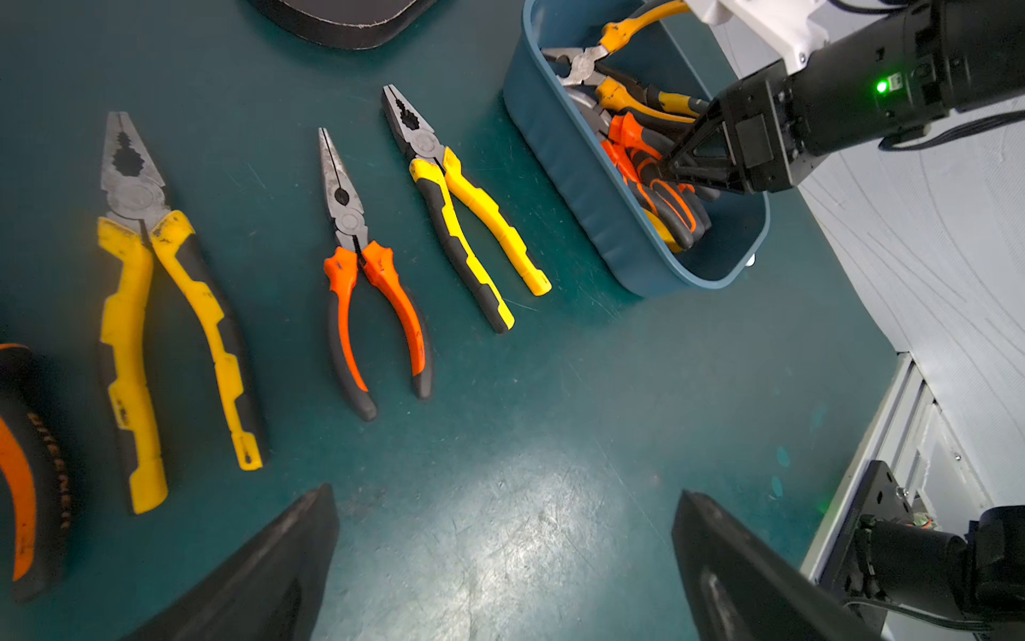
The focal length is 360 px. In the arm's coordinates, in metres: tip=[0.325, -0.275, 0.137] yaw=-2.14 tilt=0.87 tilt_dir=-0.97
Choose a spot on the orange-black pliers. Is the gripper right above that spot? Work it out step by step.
Orange-black pliers: pixel (357, 252)
Going straight down, the gripper lands at: (413, 472)
Offset right in the image ~ -0.043 m
Offset up in the image ~ 0.115 m
Image right, in the arm's axes = (cos(yaw), sin(yaw)) = (cos(-2.14), sin(-2.14)) = (-0.539, -0.842)
Image up, in the arm's axes = (-sin(yaw), cos(yaw)) = (0.842, -0.539)
Move = offset right * image right + offset up * image up = -0.043 * (-0.539, -0.842) + 0.115 * (0.842, -0.539) = (0.120, -0.026) m
Goal = tip + move = (0.325, -0.275) + (0.120, -0.026) = (0.445, -0.301) m
Length of the move = sqrt(0.120**2 + (-0.026)**2) = 0.123 m
Lined up (within 0.02 m)? 0.123 >= 0.02, so no
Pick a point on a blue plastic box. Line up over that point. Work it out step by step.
Blue plastic box: pixel (560, 23)
Going straight down, the gripper lands at: (413, 472)
Offset right in the image ~ 0.087 m
Offset up in the image ~ 0.325 m
Image right, in the arm's axes = (cos(yaw), sin(yaw)) = (cos(-2.14), sin(-2.14)) = (-0.539, -0.842)
Image up, in the arm's axes = (-sin(yaw), cos(yaw)) = (0.842, -0.539)
Move = offset right * image right + offset up * image up = 0.087 * (-0.539, -0.842) + 0.325 * (0.842, -0.539) = (0.227, -0.248) m
Goal = tip + move = (0.325, -0.275) + (0.227, -0.248) = (0.552, -0.523) m
Length of the move = sqrt(0.227**2 + (-0.248)**2) = 0.336 m
Lined up to begin with (within 0.02 m)? 0.336 >= 0.02, so no
